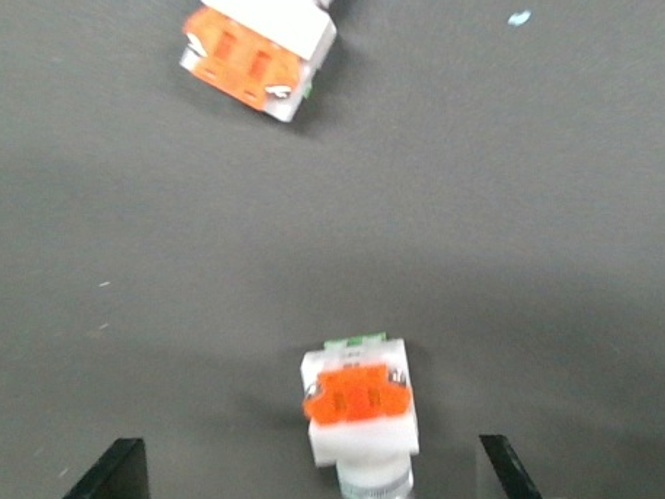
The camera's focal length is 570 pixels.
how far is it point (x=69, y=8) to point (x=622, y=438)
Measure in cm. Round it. 26 cm
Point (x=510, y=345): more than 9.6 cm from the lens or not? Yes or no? Yes
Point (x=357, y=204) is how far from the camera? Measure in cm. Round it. 20 cm
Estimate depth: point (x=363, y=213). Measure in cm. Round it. 20 cm
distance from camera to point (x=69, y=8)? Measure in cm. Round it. 20 cm
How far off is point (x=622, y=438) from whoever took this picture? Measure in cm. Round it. 21 cm
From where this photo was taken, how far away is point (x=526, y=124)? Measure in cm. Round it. 19 cm
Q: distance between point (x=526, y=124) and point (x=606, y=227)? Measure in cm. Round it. 5 cm
